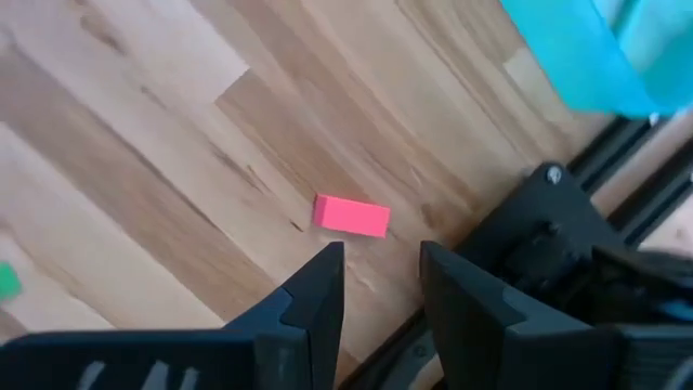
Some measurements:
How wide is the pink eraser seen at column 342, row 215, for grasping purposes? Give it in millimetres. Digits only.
22
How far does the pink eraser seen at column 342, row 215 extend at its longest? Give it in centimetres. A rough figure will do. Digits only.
5
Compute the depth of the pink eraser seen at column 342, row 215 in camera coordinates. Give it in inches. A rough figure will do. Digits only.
9
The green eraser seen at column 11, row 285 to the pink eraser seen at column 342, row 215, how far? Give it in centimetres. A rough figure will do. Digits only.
21
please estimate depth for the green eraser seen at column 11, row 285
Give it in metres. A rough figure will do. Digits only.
0.22
